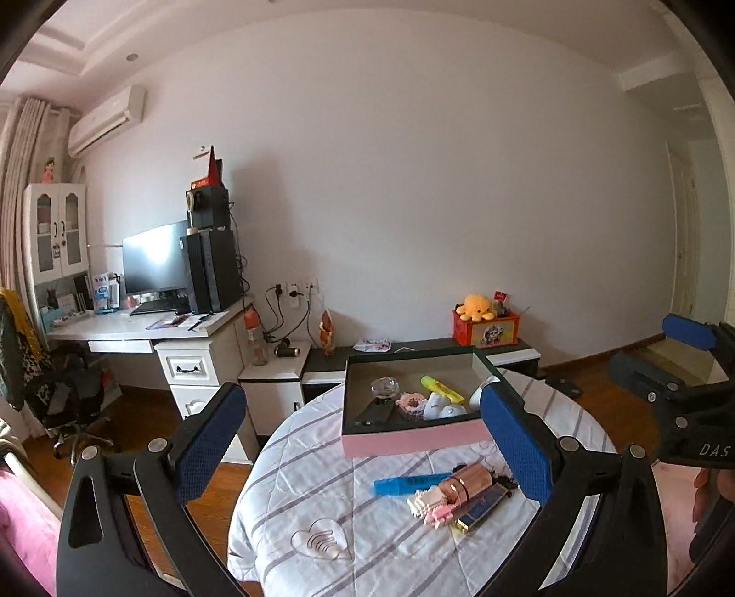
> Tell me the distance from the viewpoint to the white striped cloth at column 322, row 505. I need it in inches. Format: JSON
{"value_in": 10.9}
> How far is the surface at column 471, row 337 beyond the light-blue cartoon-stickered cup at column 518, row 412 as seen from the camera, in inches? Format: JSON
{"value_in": null}
